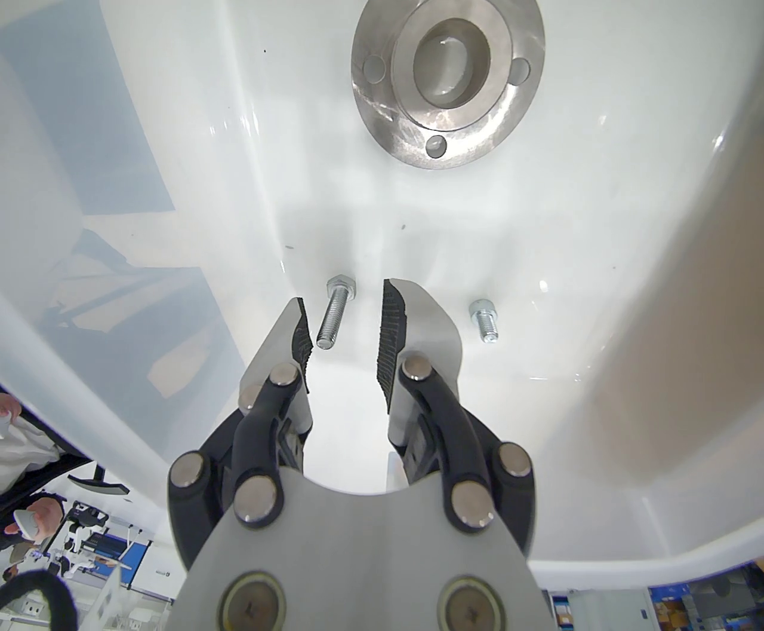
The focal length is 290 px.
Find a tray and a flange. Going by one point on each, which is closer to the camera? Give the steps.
Tray: at (597, 269), depth: about 12.1 cm
Flange: at (382, 89), depth: about 8.3 cm
Compare the depths: 8.3 < 12.1
Closer: flange
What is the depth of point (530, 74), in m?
0.079
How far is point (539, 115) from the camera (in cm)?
9.1
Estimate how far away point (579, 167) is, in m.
0.098
